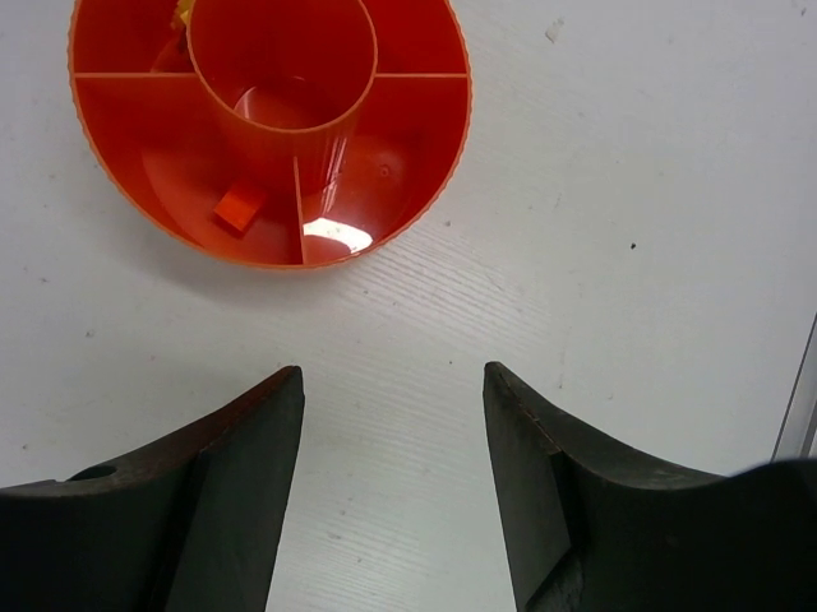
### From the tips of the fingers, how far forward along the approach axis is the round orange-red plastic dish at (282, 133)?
about 70 mm

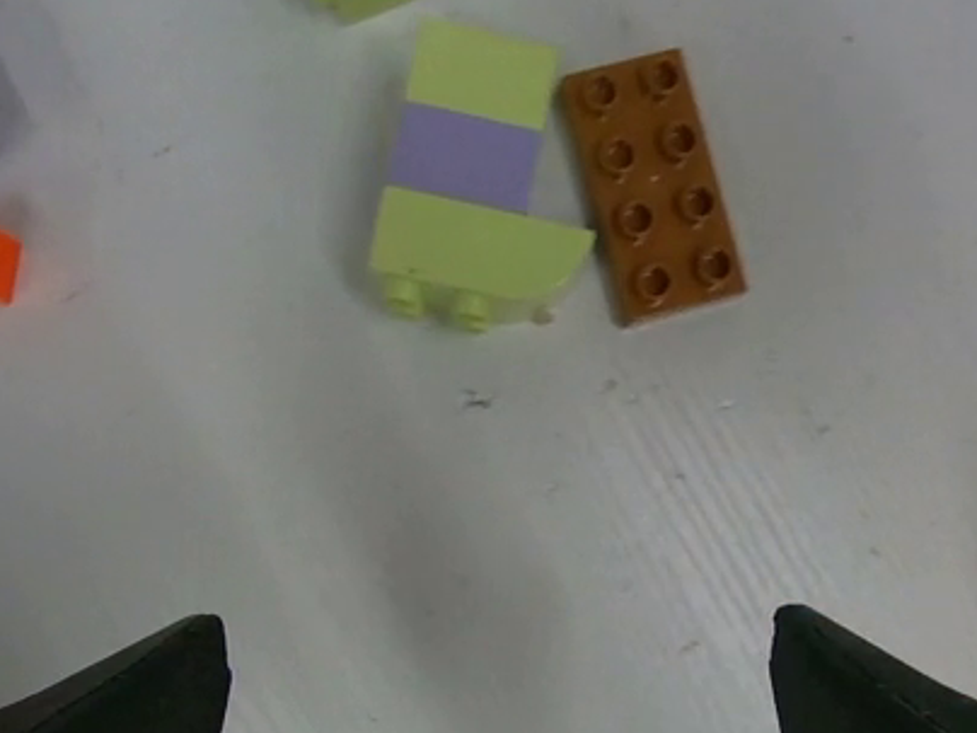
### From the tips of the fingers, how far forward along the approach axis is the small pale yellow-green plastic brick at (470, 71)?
about 128 mm

